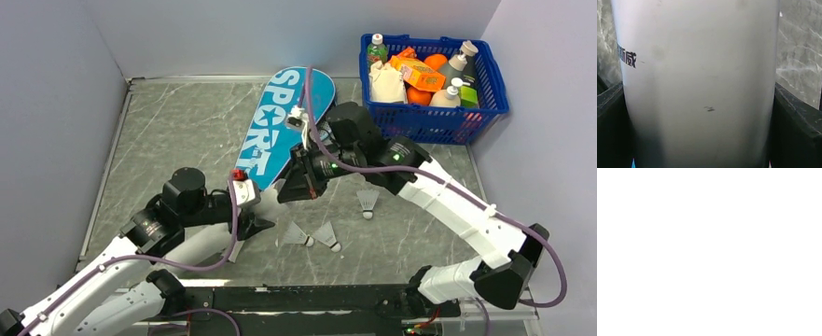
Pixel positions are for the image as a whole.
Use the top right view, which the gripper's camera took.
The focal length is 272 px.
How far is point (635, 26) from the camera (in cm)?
8.6
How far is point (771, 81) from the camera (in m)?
0.10
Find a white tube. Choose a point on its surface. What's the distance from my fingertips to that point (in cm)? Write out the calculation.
Where the fingertips would meet: pixel (705, 83), depth ≈ 14.9 cm
White tube: pixel (696, 21), depth ≈ 8.0 cm
Ahead = object depth - fingertip depth = 8.0 - 14.9 = -6.9 cm
Right of the fingertips ≈ 0.0 cm
Down from the fingertips ≈ -2.6 cm
Distance = sqrt(ahead^2 + right^2 + down^2) = sqrt((-6.9)^2 + 0.0^2 + (-2.6)^2) = 7.4 cm
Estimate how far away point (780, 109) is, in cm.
10.7
